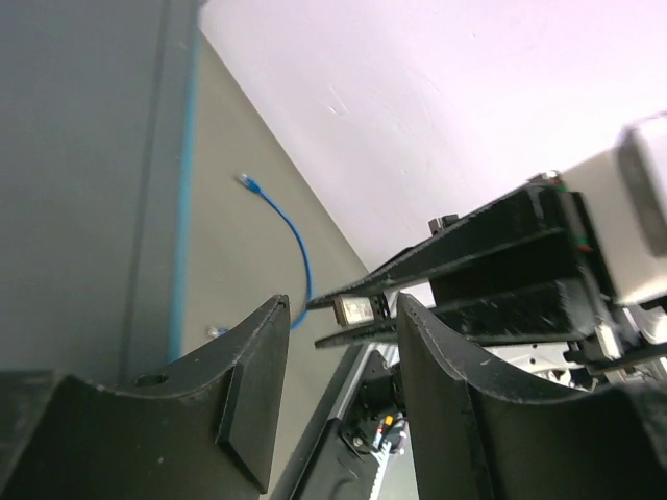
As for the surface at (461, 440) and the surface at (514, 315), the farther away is the surface at (514, 315).
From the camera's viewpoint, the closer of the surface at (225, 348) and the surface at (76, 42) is the surface at (225, 348).
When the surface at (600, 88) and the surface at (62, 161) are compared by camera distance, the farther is the surface at (600, 88).
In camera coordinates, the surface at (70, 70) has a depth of 5.9 in.
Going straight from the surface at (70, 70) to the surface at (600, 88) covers 29.1 in.
